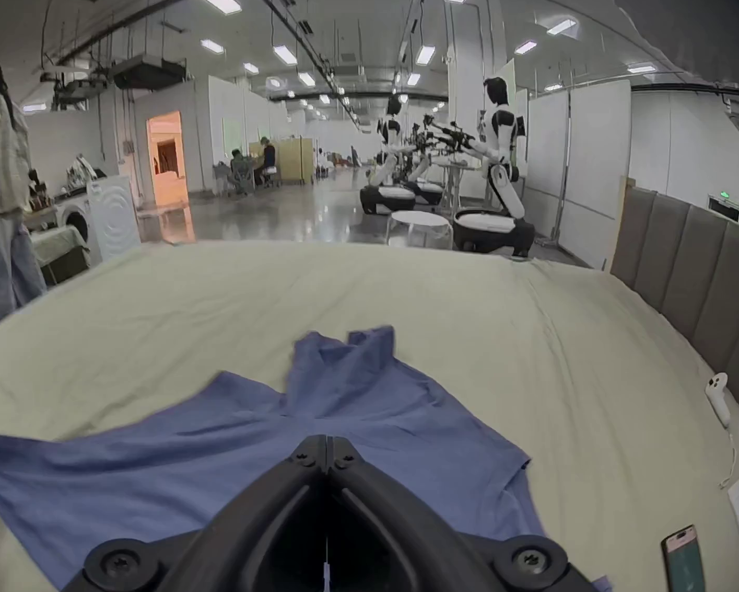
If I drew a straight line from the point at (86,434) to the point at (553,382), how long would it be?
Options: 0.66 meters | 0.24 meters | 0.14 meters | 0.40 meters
0.66 meters
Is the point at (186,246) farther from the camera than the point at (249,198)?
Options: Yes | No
No
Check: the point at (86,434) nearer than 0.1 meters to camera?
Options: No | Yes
No
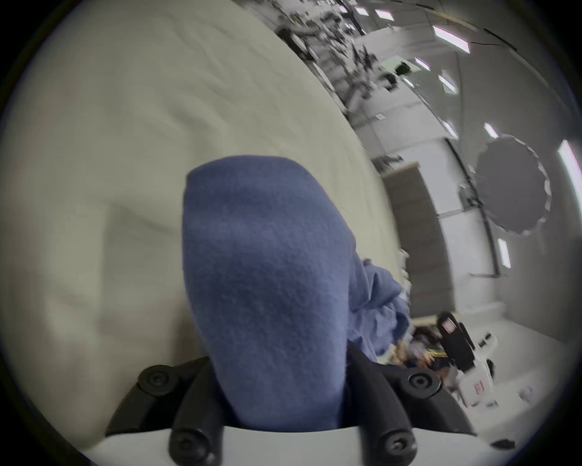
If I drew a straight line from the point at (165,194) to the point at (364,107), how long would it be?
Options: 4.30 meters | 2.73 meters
4.30 meters
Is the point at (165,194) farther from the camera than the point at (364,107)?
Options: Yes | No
No
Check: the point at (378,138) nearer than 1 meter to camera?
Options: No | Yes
No
